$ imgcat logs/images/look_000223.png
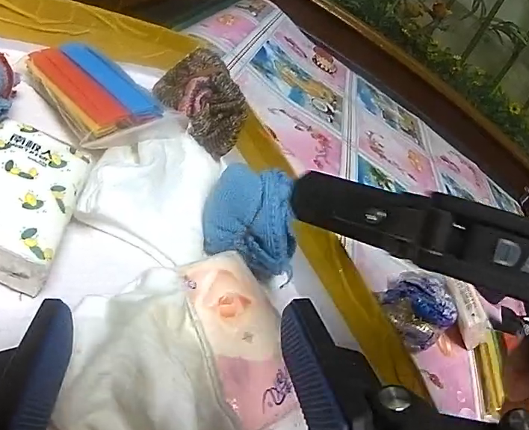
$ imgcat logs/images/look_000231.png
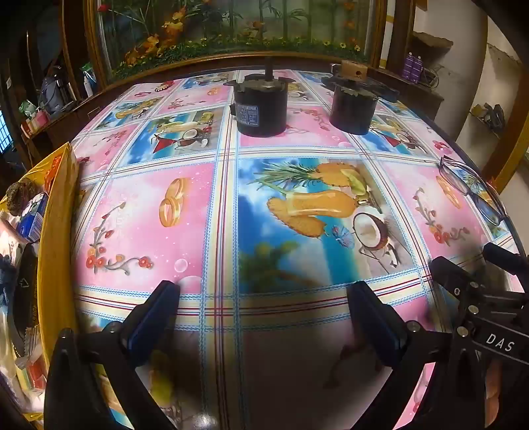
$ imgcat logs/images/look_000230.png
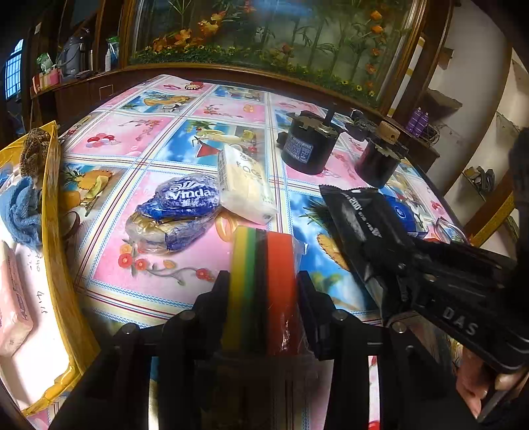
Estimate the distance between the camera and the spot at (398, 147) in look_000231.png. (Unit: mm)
220 millimeters

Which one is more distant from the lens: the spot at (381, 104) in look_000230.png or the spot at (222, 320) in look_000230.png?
The spot at (381, 104) in look_000230.png

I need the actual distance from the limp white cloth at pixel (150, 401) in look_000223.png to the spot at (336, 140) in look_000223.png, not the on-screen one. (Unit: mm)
381 millimeters

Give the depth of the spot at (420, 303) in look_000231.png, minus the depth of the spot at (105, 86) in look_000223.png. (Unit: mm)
-137 millimeters

